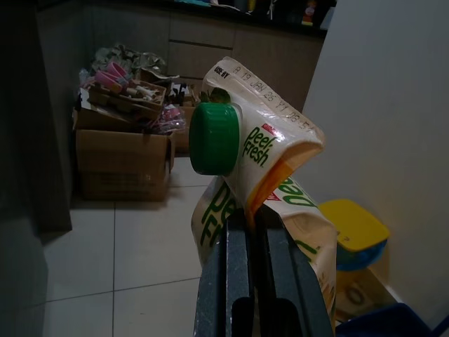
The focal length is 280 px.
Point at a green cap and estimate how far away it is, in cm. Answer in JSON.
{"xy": [214, 133], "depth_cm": 10.2}
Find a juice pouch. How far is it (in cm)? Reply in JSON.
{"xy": [251, 140], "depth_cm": 10.1}
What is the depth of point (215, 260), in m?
0.08
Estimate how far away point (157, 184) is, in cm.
117.2
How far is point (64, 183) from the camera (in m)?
0.93
